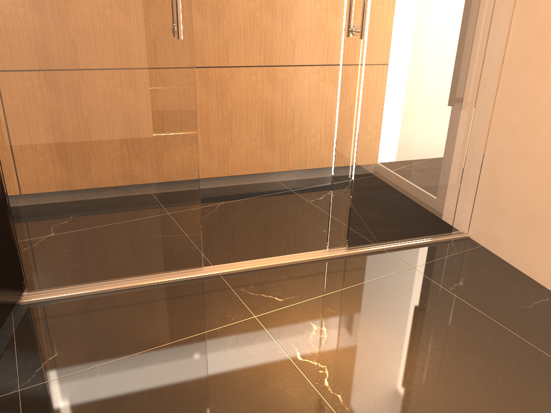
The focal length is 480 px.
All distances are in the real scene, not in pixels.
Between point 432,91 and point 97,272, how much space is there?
2000 mm

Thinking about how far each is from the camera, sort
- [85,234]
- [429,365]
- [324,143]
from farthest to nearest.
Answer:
[324,143] > [85,234] > [429,365]

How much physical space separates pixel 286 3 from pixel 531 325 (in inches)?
101

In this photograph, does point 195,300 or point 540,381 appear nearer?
point 540,381

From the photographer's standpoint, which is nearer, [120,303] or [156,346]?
[156,346]

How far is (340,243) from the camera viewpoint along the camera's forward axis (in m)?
2.82

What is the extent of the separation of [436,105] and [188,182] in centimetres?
142

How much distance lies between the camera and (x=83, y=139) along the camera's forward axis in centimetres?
214

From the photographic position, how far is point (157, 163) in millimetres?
2289

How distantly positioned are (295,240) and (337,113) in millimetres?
879

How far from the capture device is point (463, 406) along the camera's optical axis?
178 centimetres

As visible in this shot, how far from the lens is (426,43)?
247cm

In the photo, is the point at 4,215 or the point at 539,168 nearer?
the point at 4,215

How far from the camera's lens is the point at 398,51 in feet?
7.98

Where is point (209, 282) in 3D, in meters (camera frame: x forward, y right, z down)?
(2.53, -0.35, 0.40)

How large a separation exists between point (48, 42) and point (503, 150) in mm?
2394

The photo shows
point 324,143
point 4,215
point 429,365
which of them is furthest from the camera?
point 324,143

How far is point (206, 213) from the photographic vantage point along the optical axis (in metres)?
3.33

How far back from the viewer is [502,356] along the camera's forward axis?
2042 millimetres

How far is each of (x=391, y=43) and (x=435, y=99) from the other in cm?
43

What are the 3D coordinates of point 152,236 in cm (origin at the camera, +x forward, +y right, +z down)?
(243, -63, 15)

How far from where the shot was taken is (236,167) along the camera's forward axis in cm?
374

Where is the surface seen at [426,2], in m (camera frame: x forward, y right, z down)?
(2.38, 0.75, -1.02)
